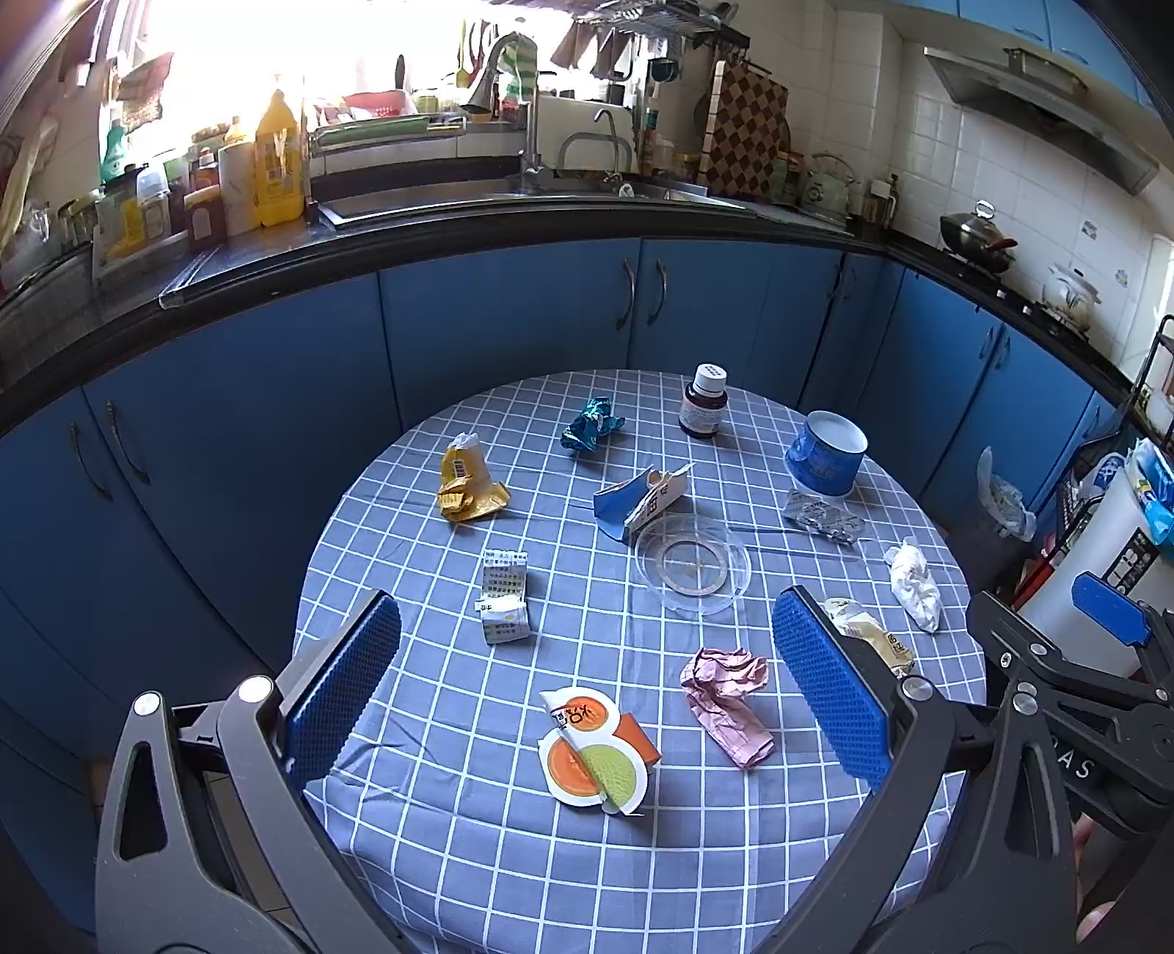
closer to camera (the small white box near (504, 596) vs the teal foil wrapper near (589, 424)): small white box
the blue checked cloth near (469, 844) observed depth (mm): 174
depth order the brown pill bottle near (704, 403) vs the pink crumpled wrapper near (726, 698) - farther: brown pill bottle
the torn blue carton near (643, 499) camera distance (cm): 36.0
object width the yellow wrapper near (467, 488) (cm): 4.9
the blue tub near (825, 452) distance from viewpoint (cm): 38.7
